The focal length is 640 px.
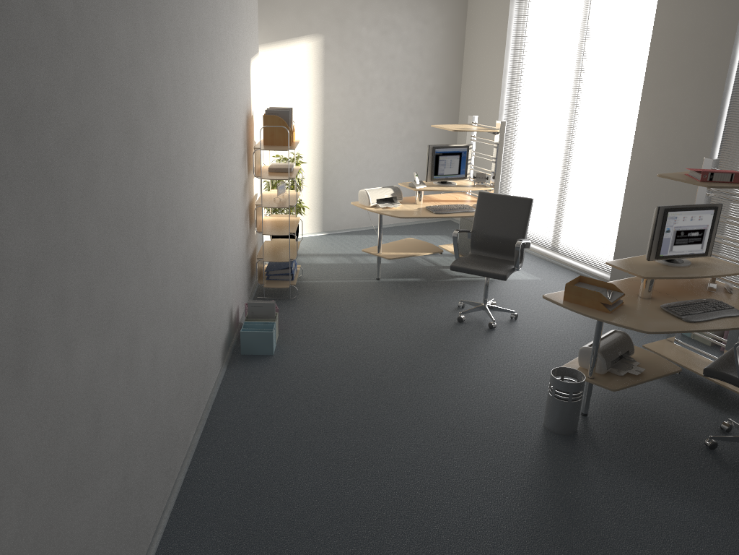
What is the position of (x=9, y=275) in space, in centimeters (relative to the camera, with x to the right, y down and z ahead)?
(-95, 0, 168)

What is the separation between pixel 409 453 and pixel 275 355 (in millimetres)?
1532

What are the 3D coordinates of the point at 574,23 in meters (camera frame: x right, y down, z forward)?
(2.16, -2.67, 6.74)

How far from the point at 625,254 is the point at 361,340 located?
116 inches

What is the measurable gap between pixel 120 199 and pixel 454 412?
257cm

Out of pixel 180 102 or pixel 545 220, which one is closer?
pixel 180 102

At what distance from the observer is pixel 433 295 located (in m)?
6.14

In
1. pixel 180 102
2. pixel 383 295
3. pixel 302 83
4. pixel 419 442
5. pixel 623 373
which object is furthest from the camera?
pixel 302 83

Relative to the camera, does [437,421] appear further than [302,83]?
No

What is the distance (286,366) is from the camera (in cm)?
470

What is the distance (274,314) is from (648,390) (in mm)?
2826

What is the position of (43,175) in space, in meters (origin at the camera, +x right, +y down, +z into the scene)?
(-0.95, -0.29, 1.86)

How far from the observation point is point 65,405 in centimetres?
204

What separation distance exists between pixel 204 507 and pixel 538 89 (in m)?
5.78

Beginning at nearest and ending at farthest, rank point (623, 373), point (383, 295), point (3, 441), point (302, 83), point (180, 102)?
point (3, 441), point (180, 102), point (623, 373), point (383, 295), point (302, 83)

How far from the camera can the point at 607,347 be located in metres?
4.20

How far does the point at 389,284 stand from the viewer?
6.39 meters

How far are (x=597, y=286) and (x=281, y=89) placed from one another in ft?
14.5

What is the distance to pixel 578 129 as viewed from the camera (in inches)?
271

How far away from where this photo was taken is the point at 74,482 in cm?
212

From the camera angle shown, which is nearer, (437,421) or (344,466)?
(344,466)

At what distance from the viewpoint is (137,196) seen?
2.69 metres

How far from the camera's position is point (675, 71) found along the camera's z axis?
221 inches
